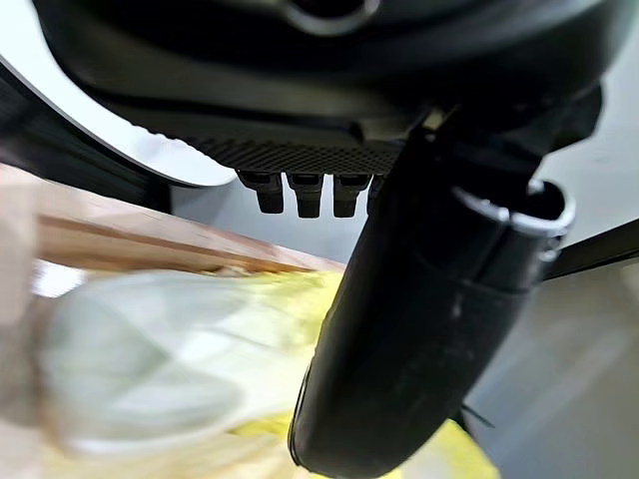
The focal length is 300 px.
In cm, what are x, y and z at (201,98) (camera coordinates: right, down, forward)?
(-2.3, -2.7, 5.2)

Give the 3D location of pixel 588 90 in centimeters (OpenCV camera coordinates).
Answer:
(4.0, -2.5, 4.7)

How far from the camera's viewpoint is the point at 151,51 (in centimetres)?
4.4

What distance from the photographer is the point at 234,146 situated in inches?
2.71

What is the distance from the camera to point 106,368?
3.92 inches

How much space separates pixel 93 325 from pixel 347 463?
0.300 feet

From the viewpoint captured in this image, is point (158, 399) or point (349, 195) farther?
point (349, 195)

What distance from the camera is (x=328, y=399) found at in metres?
0.059

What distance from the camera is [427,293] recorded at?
4.8cm

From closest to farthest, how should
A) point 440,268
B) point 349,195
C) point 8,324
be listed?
1. point 440,268
2. point 8,324
3. point 349,195

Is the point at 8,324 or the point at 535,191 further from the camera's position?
the point at 8,324

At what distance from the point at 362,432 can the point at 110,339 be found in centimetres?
9.0

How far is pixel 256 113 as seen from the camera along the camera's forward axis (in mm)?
55

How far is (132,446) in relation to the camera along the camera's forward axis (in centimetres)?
10.1

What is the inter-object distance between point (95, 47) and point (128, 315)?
8.6 centimetres

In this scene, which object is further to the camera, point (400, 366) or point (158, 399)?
point (158, 399)

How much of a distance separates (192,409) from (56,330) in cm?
5.0

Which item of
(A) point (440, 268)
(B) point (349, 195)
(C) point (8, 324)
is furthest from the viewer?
(B) point (349, 195)

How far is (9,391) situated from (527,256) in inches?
5.15

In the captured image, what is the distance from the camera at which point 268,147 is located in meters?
0.069

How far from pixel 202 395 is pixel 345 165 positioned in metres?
0.095

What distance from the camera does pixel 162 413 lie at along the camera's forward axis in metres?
0.104

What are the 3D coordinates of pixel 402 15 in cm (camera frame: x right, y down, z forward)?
(0.9, -3.2, 4.1)
